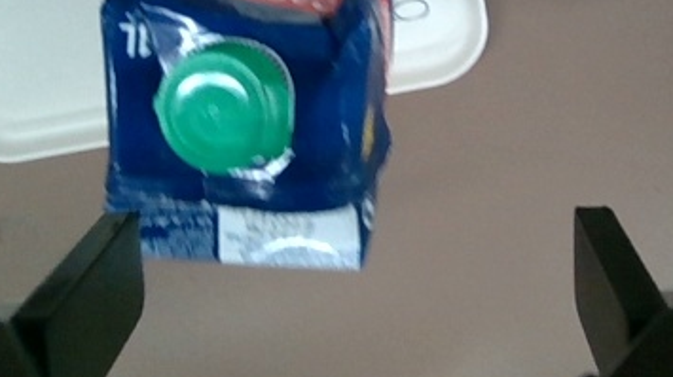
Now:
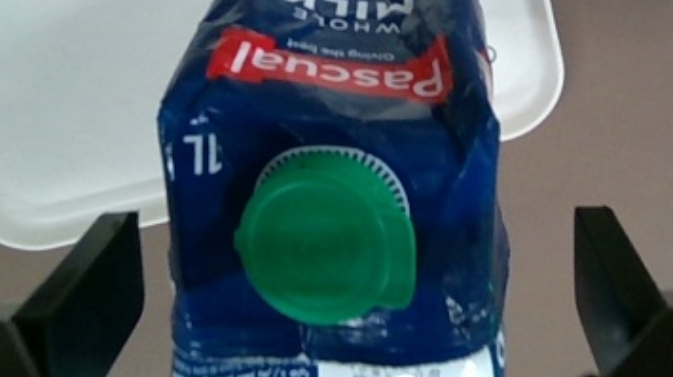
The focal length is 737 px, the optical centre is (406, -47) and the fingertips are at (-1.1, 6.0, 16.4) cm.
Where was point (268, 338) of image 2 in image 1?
[178, 187]
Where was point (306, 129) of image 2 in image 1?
[218, 26]
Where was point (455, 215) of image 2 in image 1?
[330, 96]
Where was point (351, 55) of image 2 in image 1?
out of view
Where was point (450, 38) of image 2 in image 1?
out of view
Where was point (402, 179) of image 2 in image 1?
[289, 65]
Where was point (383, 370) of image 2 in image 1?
[268, 217]
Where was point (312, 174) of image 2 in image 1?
[218, 59]
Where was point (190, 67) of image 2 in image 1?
out of view
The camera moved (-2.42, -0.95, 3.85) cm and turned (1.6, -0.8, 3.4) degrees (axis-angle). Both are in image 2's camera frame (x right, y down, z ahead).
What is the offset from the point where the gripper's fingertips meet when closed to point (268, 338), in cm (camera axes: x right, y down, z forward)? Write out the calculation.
Match in image 1: (178, 187)
Lens distortion: small
Corrected for the turn = (178, 187) rotated by (-1.6, 0.8, -3.4) degrees = (202, 222)
Parallax in y = 222 − 338 = -116 px
Pixels from centre = 222 − (-47) = 269 px
Depth = (focal length × move down − pixels from centre × move ahead) ÷ parallax = (737 × (-0.95) − 269 × 3.85) ÷ (-116) = (-700.15 − 1035.65) ÷ (-116) = -1735.8 ÷ (-116) = 15.0 cm
Right of the camera = (x − centre x) × depth ÷ focal length = (268 − 406) × 15.0 ÷ 737 = -2.8 cm
Down from the camera = (y − centre y) × depth ÷ focal length = (338 − (-47)) × 15.0 ÷ 737 = 7.8 cm
From the fingertips = (right, down, depth) − fingertips = (-2.8, 7.8, 15.0) − (-1.1, 6.0, 16.4) = (-1.7, 1.8, -1.4) cm
Between the fingers? maybe
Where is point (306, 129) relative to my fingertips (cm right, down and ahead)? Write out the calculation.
Match in image 1: (218, 26)
Lens distortion: small
Corrected for the turn = (218, 26) rotated by (-1.6, 0.8, -3.4) degrees = (234, 57)
Parallax in x = 234 − 306 = -72 px
Pixels from centre = 234 − 406 = -172 px
Depth = (focal length × move right − pixels from centre × move ahead) ÷ parallax = (737 × (-2.42) − (-172) × 3.85) ÷ (-72) = (-1783.54 − (-662.2)) ÷ (-72) = -1121.34 ÷ (-72) = 15.6 cm
Right of the camera = (x − centre x) × depth ÷ focal length = (306 − 406) × 15.6 ÷ 737 = -2.1 cm
Down from the camera = (y − centre y) × depth ÷ focal length = (129 − (-47)) × 15.6 ÷ 737 = 3.7 cm
From the fingertips = (right, down, depth) − fingertips = (-2.1, 3.7, 15.6) − (-1.1, 6.0, 16.4) = (-1.0, -2.3, -0.8) cm
Between the fingers? no
